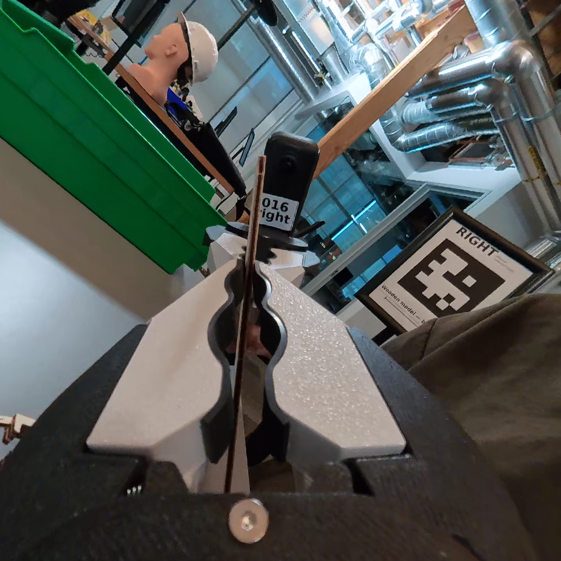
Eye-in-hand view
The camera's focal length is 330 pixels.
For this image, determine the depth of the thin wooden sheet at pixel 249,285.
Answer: It's about 133 millimetres away.
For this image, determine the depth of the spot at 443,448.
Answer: It's about 66 millimetres away.
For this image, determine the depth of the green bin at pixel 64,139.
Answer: It's about 322 millimetres away.
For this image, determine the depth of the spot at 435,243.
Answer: It's about 814 millimetres away.
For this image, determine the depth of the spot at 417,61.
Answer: It's about 2693 millimetres away.
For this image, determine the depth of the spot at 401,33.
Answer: It's about 3643 millimetres away.
